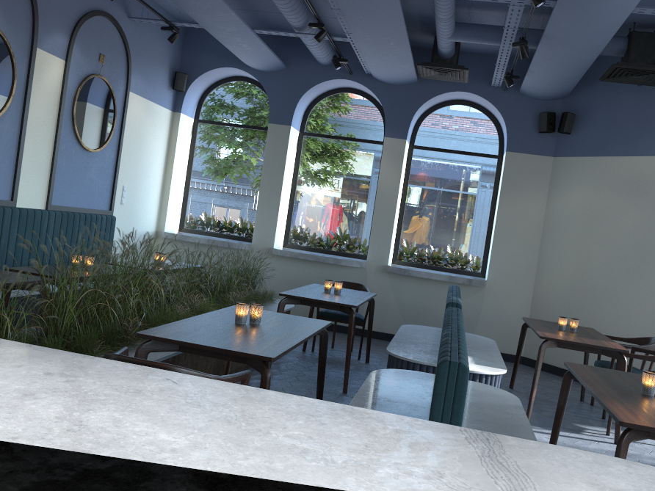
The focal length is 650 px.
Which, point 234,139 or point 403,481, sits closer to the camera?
point 403,481

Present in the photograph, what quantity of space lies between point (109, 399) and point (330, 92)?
867 centimetres

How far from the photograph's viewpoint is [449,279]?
26.9 feet

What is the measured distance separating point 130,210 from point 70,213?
4.62ft

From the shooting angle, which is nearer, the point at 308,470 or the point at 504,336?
the point at 308,470

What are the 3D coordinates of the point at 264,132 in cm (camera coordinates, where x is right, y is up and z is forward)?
(-91, 164, 949)

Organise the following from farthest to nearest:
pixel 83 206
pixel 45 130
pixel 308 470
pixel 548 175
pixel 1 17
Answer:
pixel 548 175
pixel 83 206
pixel 45 130
pixel 1 17
pixel 308 470

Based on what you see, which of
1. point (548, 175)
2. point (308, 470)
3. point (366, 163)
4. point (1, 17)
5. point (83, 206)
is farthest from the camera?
point (366, 163)

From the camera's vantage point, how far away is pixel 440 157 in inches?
354

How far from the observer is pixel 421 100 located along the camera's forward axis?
856 cm

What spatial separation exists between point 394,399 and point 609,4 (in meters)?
3.45

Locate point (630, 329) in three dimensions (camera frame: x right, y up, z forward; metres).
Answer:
(3.36, -0.94, 7.16)

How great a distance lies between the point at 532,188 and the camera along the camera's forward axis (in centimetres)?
829

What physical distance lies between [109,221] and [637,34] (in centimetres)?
616

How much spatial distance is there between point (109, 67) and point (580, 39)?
5.05 metres

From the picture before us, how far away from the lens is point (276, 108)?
29.3ft

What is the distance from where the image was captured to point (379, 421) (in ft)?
3.38

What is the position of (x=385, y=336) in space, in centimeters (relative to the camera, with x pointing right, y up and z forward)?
(77, -121, 863)

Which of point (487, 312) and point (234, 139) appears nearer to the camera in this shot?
point (487, 312)

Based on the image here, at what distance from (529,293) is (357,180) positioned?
9.22 feet

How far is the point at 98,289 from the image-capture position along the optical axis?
12.6ft

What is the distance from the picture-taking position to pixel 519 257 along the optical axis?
27.3 feet

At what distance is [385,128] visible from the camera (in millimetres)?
8648
